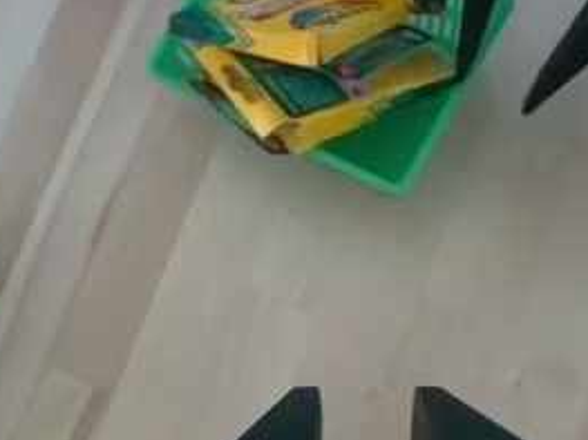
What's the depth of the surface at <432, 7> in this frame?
around 0.357 m

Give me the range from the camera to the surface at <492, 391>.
around 0.353 m

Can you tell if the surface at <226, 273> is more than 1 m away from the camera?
no

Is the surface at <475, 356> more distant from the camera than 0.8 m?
no

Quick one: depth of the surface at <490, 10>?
around 0.309 m

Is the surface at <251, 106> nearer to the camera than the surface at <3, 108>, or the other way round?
the surface at <251, 106>

